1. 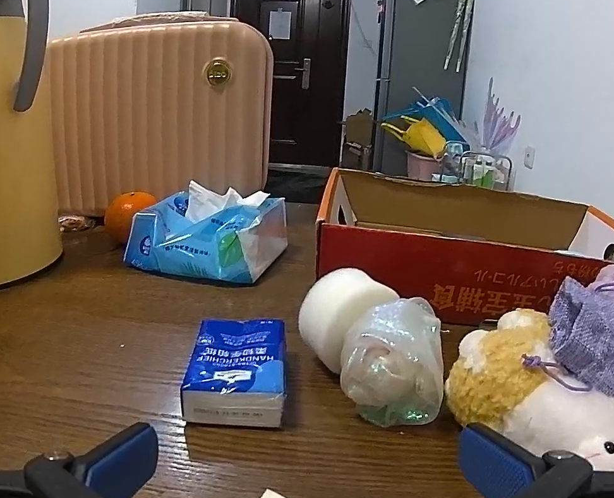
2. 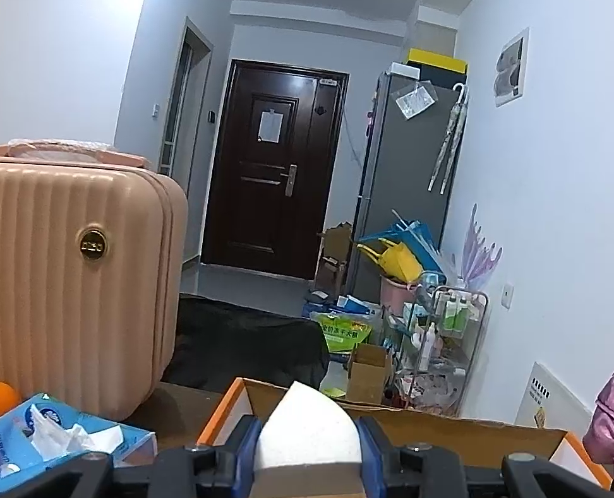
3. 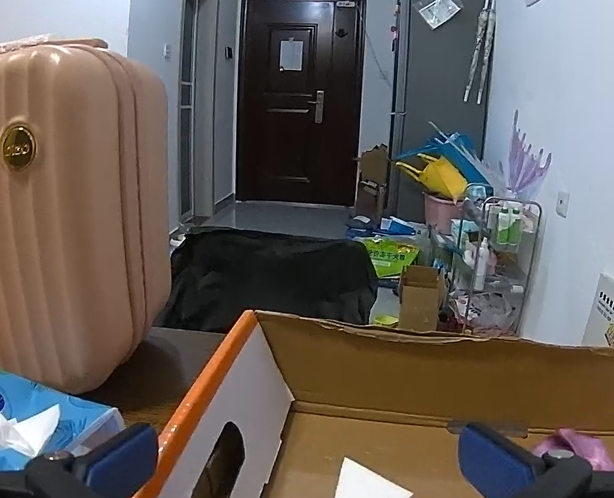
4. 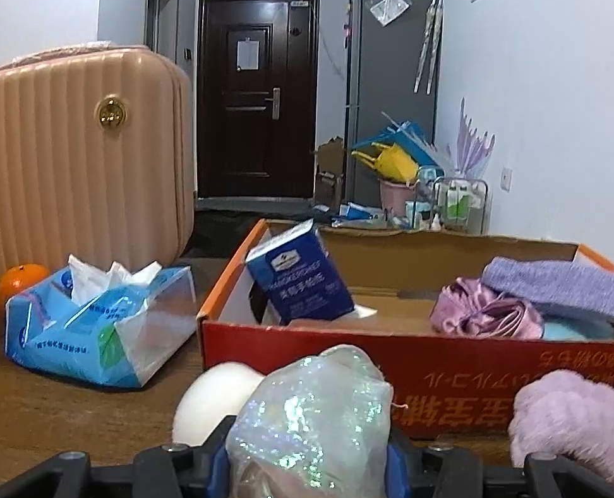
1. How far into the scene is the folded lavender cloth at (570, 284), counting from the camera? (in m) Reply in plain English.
I'd estimate 0.308 meters.
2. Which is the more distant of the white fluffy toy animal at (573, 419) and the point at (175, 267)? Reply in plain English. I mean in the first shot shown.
Farther: the point at (175, 267)
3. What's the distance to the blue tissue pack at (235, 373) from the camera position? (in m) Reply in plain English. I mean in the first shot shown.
It's about 0.235 meters away.
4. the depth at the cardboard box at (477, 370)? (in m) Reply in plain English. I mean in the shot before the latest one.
It's about 0.274 meters away.
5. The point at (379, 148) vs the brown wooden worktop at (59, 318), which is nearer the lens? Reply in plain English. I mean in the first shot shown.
the brown wooden worktop at (59, 318)
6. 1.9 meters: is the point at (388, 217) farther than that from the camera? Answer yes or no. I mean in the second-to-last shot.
Yes.
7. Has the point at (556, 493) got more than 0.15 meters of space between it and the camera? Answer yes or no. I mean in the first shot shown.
No.
